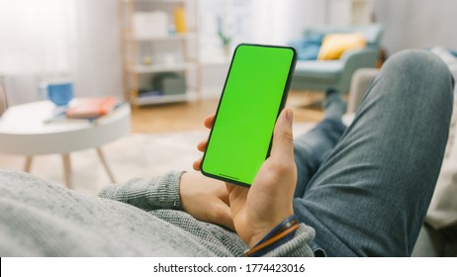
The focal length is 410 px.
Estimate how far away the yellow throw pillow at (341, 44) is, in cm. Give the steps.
Edges: (320, 46), (365, 45)
Real span ≈ 35.5 cm
Span in pixels = √((365 − 320)² + (46 − 45)²) = 45 px
Distance = focal length × real span / span in pixels = 410 × 35.5 / 45 = 323.4 cm
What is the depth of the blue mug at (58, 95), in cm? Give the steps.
Edges: (47, 94), (73, 94)
Real span ≈ 8.9 cm
Span in pixels = 73 − 47 = 26 px
Distance = focal length × real span / span in pixels = 410 × 8.9 / 26 = 140.3 cm
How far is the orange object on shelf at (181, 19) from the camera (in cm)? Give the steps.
Edges: (179, 6), (181, 33)
Real span ≈ 21.8 cm
Span in pixels = √((181 − 179)² + (33 − 6)²) = 27 px
Distance = focal length × real span / span in pixels = 410 × 21.8 / 27 = 331.0 cm
